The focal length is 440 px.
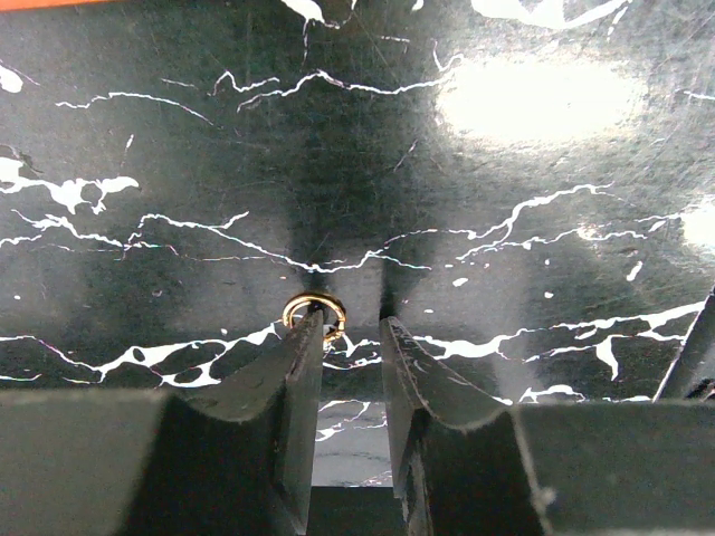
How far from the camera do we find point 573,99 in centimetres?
10.6

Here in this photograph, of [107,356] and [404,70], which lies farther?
[107,356]

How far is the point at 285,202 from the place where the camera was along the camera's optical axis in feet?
0.410

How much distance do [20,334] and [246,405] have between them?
13.7 cm

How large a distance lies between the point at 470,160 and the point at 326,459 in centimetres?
15.2

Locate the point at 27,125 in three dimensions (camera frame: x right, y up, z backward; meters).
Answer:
(-0.087, 0.039, -0.114)

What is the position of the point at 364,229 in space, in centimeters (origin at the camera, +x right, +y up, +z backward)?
(0.2, 1.3, -13.0)

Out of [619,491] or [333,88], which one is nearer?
[619,491]

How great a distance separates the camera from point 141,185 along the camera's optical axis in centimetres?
12.3

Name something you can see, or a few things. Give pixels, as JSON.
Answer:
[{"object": "small gold ring", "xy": [312, 297]}]

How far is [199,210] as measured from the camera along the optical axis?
127 millimetres

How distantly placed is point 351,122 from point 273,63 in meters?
0.023

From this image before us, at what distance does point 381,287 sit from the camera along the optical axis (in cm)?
14.2

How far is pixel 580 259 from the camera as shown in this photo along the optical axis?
13.4 cm

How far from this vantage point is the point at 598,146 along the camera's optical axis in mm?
113

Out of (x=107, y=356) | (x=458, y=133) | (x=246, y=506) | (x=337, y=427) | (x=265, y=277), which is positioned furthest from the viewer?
(x=337, y=427)

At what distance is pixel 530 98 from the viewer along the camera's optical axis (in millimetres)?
107

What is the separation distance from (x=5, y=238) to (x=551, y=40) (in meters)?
0.164
